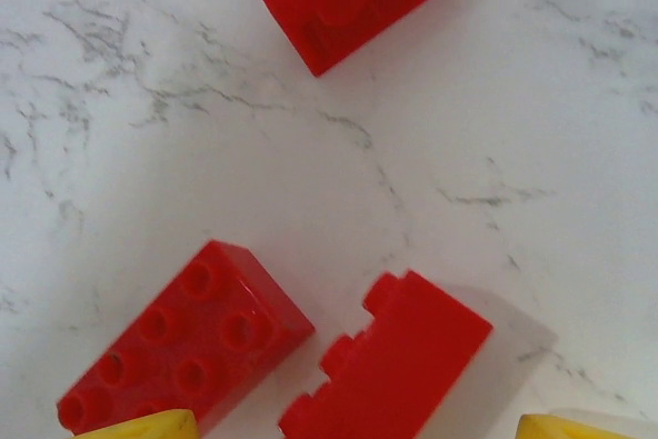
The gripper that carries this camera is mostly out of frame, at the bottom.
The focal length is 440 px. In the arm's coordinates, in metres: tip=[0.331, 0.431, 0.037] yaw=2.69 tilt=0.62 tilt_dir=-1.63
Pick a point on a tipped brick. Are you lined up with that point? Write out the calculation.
Tipped brick: at (366, 408)
Going straight down, the gripper lands at: (357, 435)
Gap right in the image ≈ 0.005 m
Gap up in the image ≈ 0.008 m
Image right, in the arm's axes = (cos(yaw), sin(yaw)) = (cos(2.69), sin(2.69)) = (-0.900, 0.436)
Image up, in the arm's axes = (-sin(yaw), cos(yaw)) = (-0.436, -0.900)
Move = gap right × image right + gap up × image up = 0.005 × (-0.900, 0.436) + 0.008 × (-0.436, -0.900) = (-0.008, -0.005) m
Goal = tip + move = (0.331, 0.431) + (-0.008, -0.005) = (0.323, 0.426) m
Distance to move = √((-0.008)² + (-0.005)²) = 0.009 m
Lined up (within 0.02 m)? 0.009 < 0.02, so yes
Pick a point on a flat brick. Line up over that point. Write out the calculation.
Flat brick: at (182, 341)
Going straight down, the gripper lands at: (357, 435)
Gap right in the image ≈ -0.043 m
Gap up in the image ≈ 0.019 m
Image right, in the arm's axes = (cos(yaw), sin(yaw)) = (cos(2.69), sin(2.69)) = (-0.900, 0.436)
Image up, in the arm's axes = (-sin(yaw), cos(yaw)) = (-0.436, -0.900)
Move = gap right × image right + gap up × image up = -0.043 × (-0.900, 0.436) + 0.019 × (-0.436, -0.900) = (0.030, -0.036) m
Goal = tip + move = (0.331, 0.431) + (0.030, -0.036) = (0.361, 0.395) m
Distance to move = √(0.030² + (-0.036)²) = 0.047 m
Lined up to begin with (within 0.02 m)? 0.047 ≥ 0.02, so no
